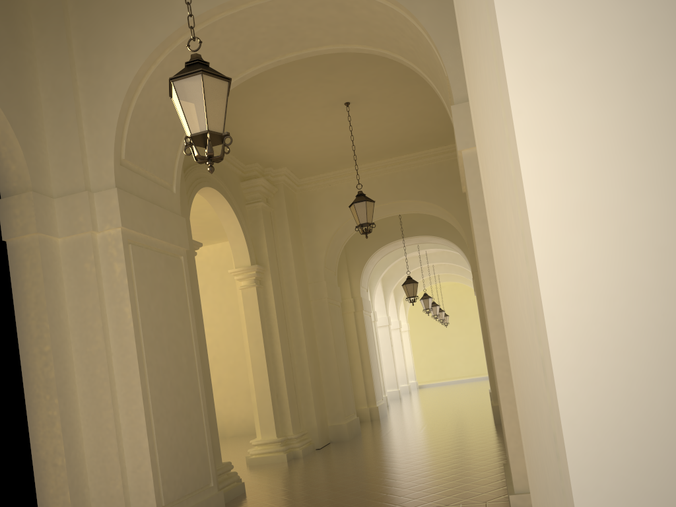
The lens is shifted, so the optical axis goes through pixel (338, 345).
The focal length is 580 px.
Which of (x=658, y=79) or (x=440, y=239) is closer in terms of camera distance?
(x=658, y=79)

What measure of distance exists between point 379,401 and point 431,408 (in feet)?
6.51

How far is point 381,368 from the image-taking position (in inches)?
942

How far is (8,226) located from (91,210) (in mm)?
828

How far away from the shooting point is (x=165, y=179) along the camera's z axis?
7208 mm

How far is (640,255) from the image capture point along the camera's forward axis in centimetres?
84

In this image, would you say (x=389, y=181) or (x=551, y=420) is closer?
(x=551, y=420)

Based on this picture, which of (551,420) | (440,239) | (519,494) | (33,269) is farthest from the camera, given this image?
(440,239)

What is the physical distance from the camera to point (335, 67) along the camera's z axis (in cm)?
933

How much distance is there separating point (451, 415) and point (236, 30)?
40.8ft

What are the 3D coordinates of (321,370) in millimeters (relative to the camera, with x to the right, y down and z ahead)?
(-404, 606, 14435)

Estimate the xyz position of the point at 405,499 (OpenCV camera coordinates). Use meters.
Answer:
(0.85, 1.95, 7.34)

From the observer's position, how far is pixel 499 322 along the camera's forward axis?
5.23 metres

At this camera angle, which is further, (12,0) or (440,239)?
(440,239)

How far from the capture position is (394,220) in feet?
60.9

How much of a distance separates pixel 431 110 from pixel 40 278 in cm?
843

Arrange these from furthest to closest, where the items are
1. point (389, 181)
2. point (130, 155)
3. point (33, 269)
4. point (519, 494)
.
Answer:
point (389, 181), point (130, 155), point (33, 269), point (519, 494)

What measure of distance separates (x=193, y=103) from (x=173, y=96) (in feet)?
0.85

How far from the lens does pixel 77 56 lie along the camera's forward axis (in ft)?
20.7

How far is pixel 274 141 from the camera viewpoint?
11.9 meters

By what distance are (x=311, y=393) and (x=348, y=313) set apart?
5.83 m

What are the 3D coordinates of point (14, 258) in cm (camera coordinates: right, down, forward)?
(-336, -91, 601)

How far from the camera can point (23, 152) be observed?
5.92 metres
